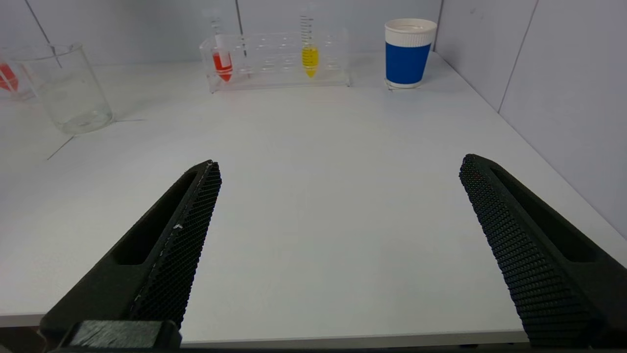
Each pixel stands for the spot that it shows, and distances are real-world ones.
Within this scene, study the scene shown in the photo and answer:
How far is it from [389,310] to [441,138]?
249 mm

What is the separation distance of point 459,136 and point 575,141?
117 mm

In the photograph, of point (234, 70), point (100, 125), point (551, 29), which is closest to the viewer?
point (551, 29)

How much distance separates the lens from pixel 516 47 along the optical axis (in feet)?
1.310

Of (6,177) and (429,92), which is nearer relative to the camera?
(6,177)

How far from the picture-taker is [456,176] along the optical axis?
1.104 ft

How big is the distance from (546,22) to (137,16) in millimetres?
682

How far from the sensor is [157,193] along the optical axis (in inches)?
13.18

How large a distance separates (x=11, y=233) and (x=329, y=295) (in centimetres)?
30.5

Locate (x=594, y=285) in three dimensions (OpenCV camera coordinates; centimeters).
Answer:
(6.0, 2.3, 6.8)

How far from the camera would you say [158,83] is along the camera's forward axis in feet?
1.915

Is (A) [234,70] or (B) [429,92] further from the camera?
(A) [234,70]

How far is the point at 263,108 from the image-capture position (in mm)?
481

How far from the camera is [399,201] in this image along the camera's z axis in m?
0.310

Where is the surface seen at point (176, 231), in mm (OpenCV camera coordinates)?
(-38, 14, 87)

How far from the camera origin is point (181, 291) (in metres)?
0.088

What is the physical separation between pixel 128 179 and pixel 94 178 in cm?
4.3

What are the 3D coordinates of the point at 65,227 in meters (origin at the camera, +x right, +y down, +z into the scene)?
(-0.238, 0.044, 0.301)

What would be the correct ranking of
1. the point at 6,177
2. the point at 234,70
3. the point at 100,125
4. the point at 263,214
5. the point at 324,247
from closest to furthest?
the point at 324,247
the point at 263,214
the point at 6,177
the point at 100,125
the point at 234,70

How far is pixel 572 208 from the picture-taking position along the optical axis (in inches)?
11.55

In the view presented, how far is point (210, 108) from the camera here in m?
0.489

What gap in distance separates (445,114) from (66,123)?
0.521 m

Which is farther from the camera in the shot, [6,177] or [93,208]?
[6,177]
